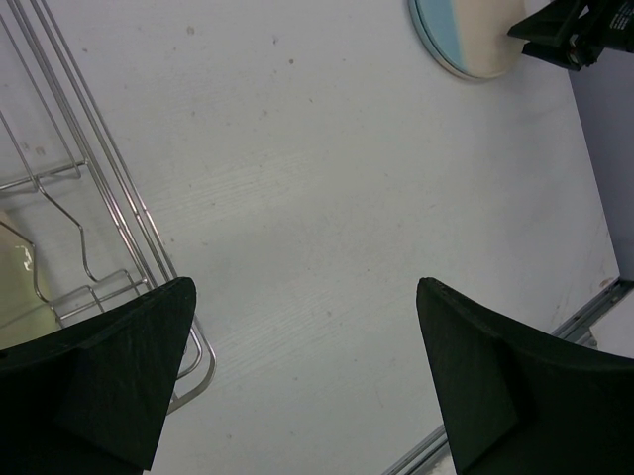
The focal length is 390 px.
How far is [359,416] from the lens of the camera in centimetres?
44.8

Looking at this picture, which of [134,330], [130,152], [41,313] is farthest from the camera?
[130,152]

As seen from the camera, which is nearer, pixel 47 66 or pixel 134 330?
pixel 134 330

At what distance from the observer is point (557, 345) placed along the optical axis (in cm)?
8.0

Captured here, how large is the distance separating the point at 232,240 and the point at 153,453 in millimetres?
283

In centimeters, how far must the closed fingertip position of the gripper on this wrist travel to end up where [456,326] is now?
6.1

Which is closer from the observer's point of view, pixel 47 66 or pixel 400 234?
pixel 47 66

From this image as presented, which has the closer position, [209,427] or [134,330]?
[134,330]

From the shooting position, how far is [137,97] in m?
0.35

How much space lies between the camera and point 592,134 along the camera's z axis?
0.70 m

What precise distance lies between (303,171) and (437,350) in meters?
0.33

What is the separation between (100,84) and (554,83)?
67.8 centimetres

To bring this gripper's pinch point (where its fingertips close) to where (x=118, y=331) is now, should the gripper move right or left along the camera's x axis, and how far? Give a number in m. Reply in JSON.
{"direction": "left", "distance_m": 0.044}

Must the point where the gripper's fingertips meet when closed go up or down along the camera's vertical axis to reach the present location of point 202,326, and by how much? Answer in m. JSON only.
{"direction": "down", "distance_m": 0.064}

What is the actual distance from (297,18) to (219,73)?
0.12 meters

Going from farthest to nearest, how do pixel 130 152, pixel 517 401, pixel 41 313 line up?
pixel 130 152 > pixel 41 313 > pixel 517 401

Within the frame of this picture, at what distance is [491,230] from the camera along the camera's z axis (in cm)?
56.2

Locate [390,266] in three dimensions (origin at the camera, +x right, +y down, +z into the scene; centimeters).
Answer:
(8.7, 2.9, 47.6)

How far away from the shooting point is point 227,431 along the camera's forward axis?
0.38 m

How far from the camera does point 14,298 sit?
297 mm

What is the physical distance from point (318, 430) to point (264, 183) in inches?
10.83

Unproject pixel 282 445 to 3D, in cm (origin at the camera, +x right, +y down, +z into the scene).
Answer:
(-3.9, 21.3, 40.3)

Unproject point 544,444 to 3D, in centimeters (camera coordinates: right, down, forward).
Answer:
(4.0, 3.6, 6.8)

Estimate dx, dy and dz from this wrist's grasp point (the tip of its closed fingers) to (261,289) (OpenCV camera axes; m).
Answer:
(-0.055, 0.032, 0.250)

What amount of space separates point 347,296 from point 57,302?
280 millimetres

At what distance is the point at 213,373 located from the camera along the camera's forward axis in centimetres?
37.1

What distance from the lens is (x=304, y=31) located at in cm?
43.2
